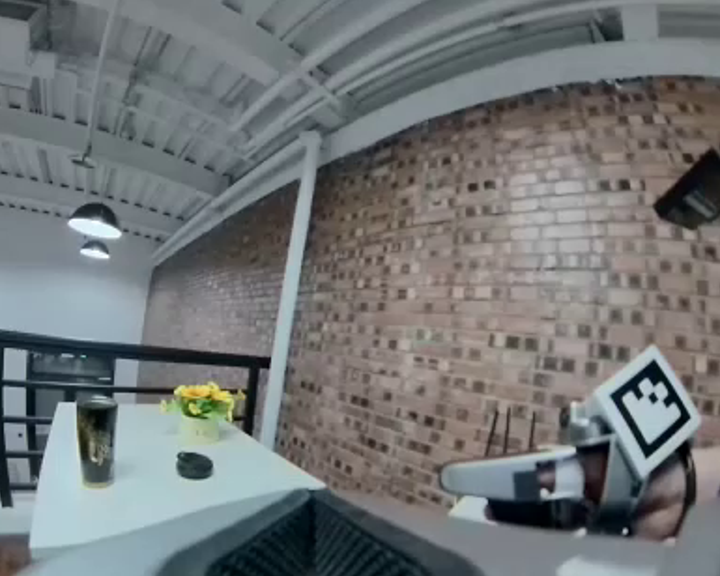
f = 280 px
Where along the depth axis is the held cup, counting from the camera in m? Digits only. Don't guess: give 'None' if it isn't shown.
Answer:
None
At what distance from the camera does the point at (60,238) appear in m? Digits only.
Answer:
3.34
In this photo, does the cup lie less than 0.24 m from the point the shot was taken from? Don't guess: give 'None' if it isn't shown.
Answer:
No.
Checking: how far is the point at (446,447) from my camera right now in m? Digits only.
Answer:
0.98
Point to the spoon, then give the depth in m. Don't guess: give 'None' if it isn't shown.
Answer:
None
